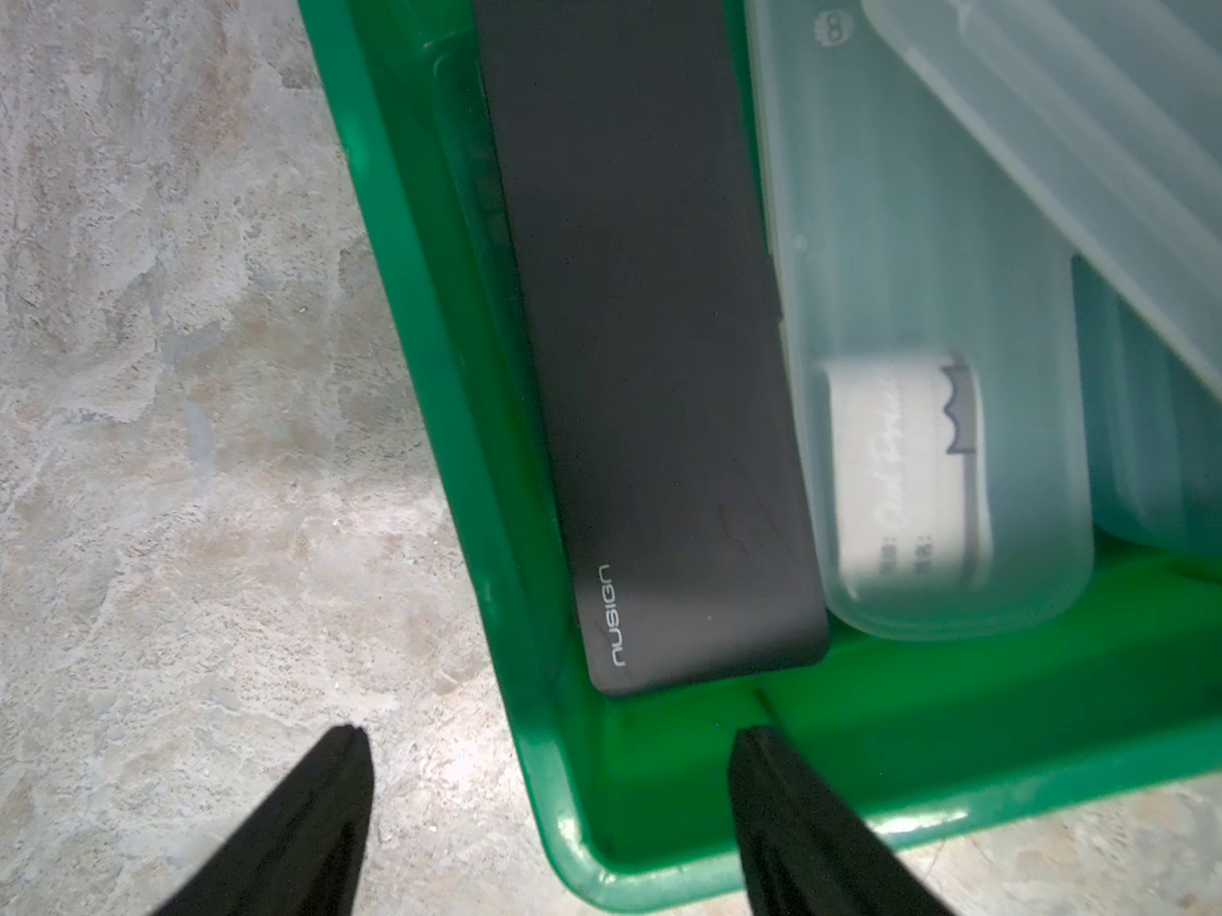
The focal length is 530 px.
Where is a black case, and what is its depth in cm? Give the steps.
Pixel: (646, 273)
Edges: (530, 340), (776, 297)
Size in pixels = √((776 - 530)² + (340 - 297)²) = 250 px
Actual size ≈ 6.9 cm
Distance = focal length · actual size / size in pixels = 530 · 6.9 / 250 = 14.6 cm
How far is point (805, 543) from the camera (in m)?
0.143
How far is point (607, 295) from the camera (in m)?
0.149
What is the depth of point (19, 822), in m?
0.199
